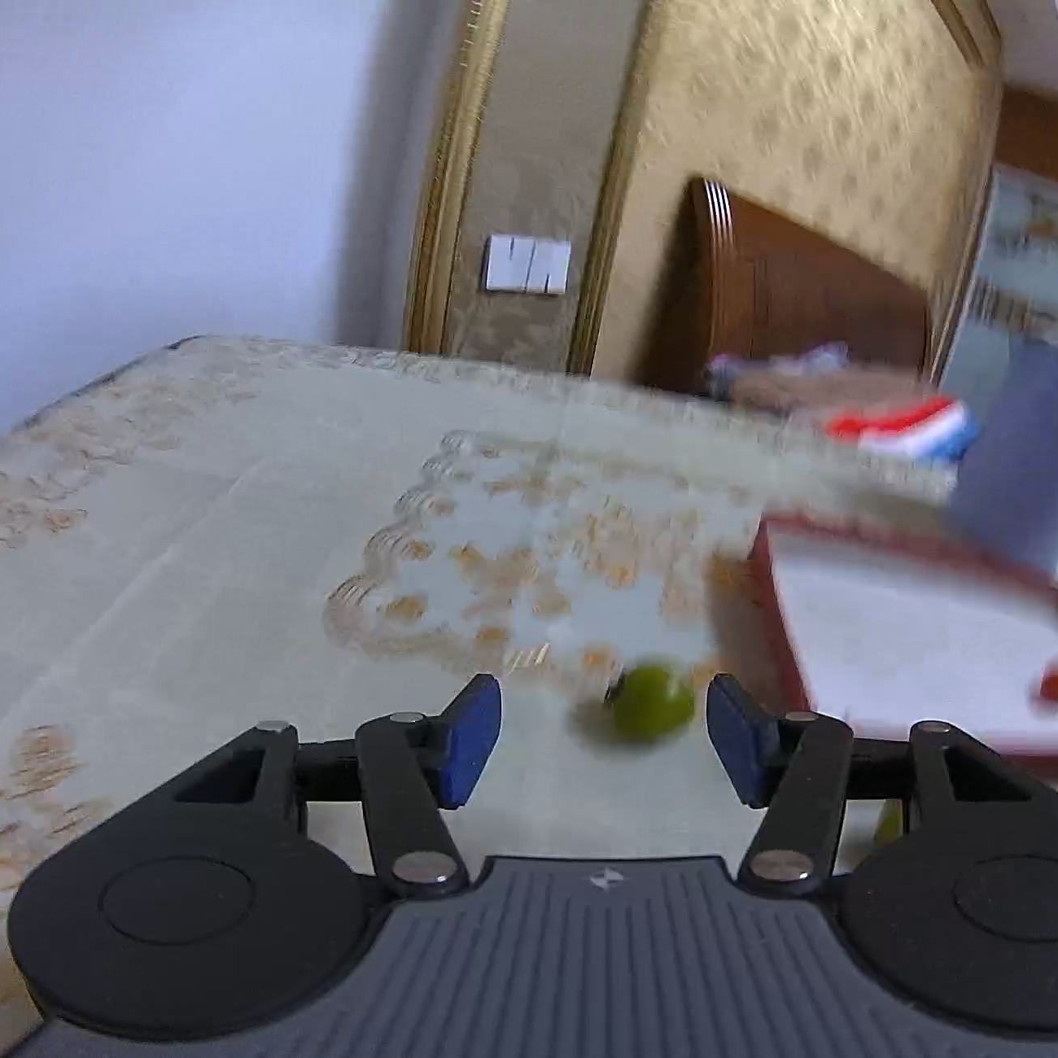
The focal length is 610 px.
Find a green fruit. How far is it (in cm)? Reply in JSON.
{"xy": [653, 699], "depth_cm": 23.9}
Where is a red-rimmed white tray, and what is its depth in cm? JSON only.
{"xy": [893, 630], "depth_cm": 36.2}
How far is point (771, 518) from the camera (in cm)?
38.9
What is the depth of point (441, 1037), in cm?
3.6
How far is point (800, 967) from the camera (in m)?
0.045
